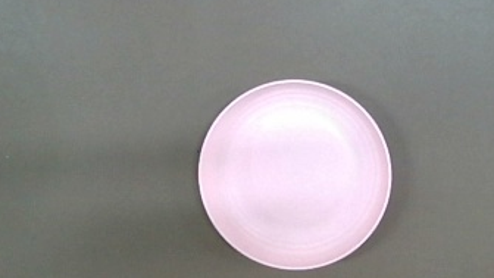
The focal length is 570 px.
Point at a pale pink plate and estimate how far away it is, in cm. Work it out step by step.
Position in the image: (294, 172)
Edge pixels: (197, 175), (391, 175)
Size in pixels = 391 - 197 = 194 px
Physical size ≈ 19.7 cm
Depth = focal length * physical size / size in pixels = 570 * 19.7 / 194 = 57.9 cm
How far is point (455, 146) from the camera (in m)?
0.591
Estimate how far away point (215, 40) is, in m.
0.589
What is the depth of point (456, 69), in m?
0.584
